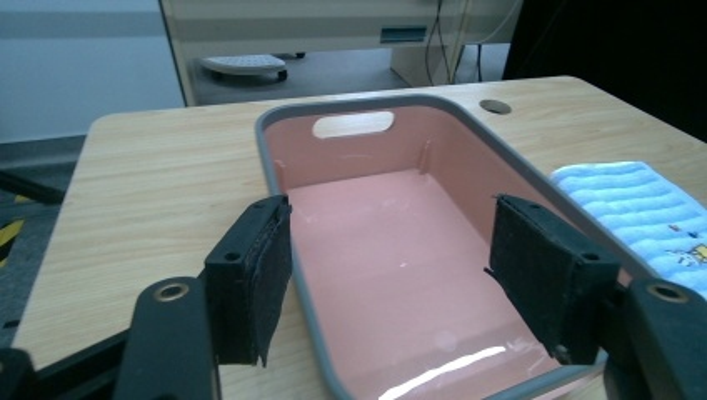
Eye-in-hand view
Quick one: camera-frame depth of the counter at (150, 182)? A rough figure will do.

around 37 cm

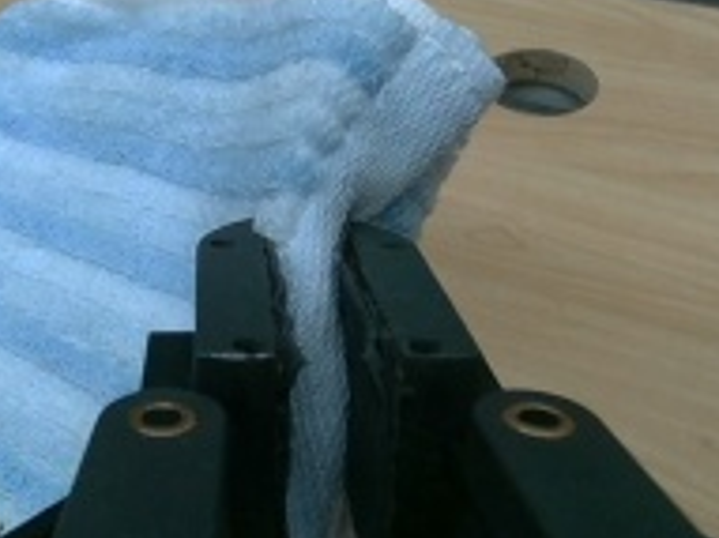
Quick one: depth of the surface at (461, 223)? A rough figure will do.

around 31 cm

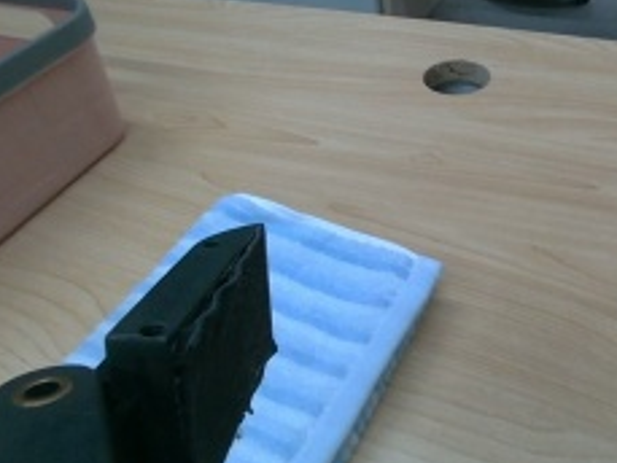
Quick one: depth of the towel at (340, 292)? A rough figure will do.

around 27 cm

